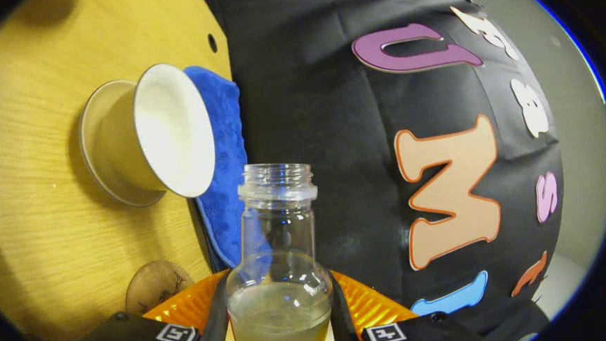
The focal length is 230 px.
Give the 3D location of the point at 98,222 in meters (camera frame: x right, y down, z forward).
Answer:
(-0.156, 0.046, 0.112)

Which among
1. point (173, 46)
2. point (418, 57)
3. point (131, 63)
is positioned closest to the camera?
point (131, 63)

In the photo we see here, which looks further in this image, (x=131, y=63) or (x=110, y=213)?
(x=131, y=63)

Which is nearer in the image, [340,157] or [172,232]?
[172,232]

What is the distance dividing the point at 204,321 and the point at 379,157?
1.727 feet

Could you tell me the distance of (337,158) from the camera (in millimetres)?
538

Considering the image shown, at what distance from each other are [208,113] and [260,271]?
28.8 centimetres

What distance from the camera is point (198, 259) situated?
0.231 metres

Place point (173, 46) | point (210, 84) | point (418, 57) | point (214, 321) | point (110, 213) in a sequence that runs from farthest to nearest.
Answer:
1. point (418, 57)
2. point (210, 84)
3. point (173, 46)
4. point (110, 213)
5. point (214, 321)

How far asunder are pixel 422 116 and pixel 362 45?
0.266 m

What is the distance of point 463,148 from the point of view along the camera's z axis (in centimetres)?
49.8

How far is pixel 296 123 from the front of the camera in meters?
0.546

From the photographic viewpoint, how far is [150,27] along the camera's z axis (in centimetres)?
18.3

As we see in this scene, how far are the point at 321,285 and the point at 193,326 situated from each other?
2.84 inches

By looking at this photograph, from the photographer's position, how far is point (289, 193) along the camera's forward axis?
0.107m

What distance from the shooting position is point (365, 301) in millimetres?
97

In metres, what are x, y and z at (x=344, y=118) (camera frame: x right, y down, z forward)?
(0.107, -0.147, 0.540)

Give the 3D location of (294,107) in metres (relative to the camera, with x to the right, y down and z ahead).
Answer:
(-0.019, -0.181, 0.541)

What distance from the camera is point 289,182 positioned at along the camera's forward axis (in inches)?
4.32

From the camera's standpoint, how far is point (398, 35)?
513 millimetres

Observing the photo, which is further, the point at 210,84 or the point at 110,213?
the point at 210,84

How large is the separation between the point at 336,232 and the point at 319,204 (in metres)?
0.091

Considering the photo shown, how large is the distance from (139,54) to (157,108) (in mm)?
147
